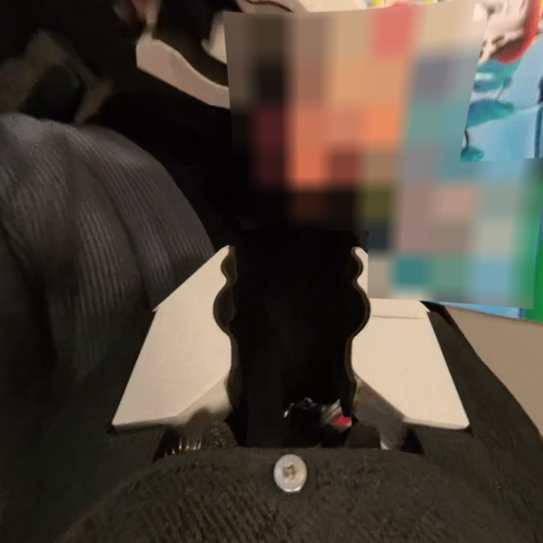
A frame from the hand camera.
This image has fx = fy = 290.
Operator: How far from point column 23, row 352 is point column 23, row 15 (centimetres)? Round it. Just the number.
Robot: 16
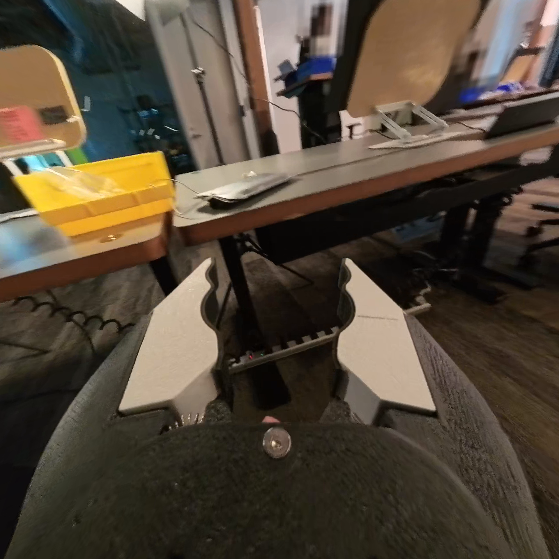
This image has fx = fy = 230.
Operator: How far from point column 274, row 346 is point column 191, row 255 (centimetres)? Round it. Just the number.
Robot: 136
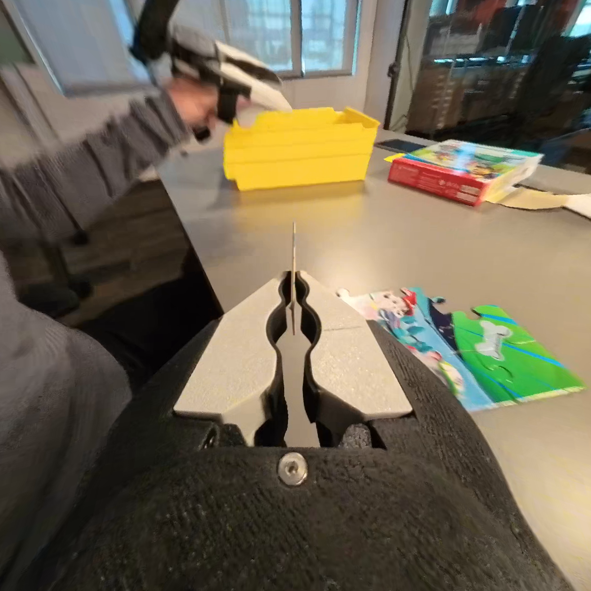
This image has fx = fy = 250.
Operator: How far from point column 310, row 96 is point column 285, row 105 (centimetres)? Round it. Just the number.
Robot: 325
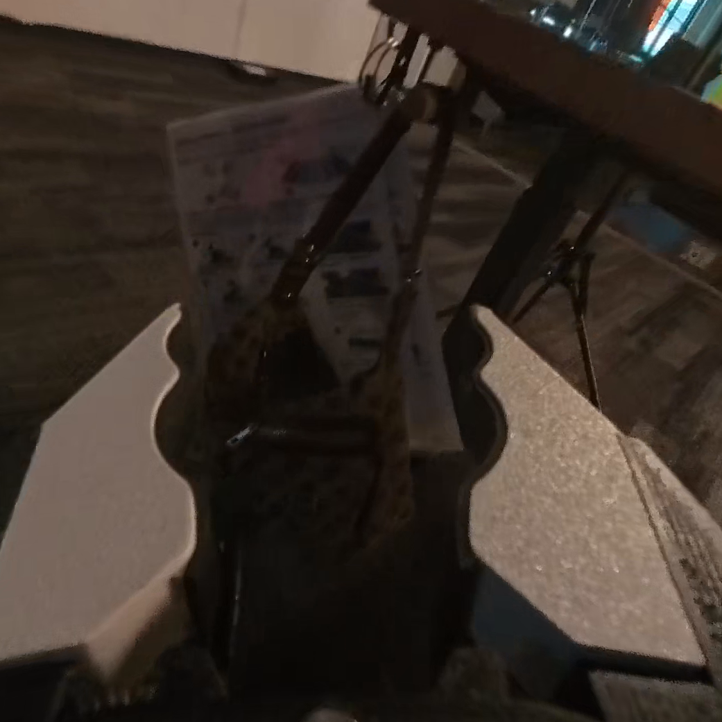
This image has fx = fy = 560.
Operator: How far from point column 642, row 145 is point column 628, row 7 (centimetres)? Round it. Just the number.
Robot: 485
